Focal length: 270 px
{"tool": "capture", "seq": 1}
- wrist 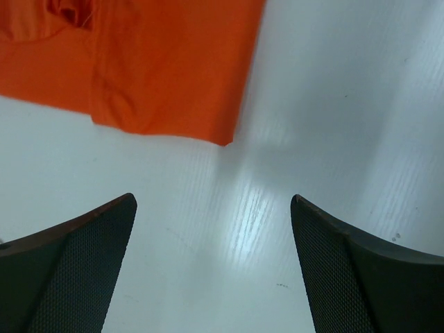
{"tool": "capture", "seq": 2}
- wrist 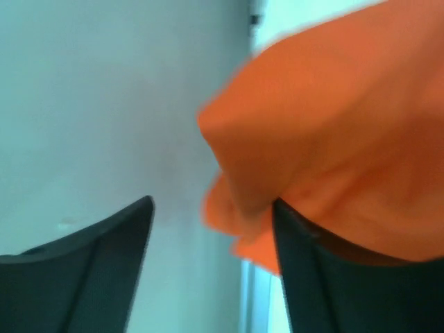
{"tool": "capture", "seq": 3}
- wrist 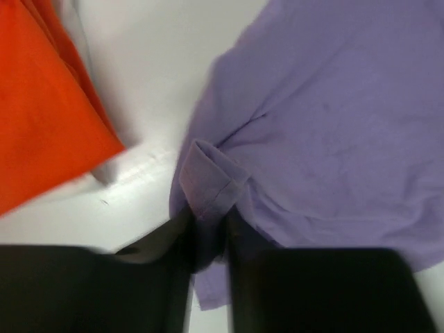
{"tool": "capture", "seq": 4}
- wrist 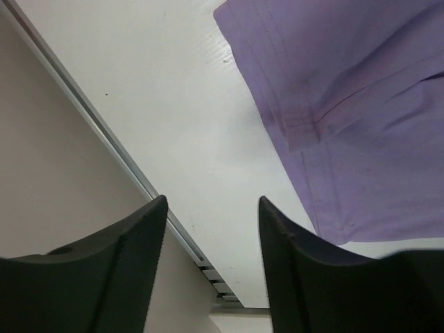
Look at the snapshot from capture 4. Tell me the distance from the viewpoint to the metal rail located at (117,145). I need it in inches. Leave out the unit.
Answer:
11.9
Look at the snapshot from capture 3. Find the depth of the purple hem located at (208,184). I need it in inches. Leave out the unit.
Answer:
5.1
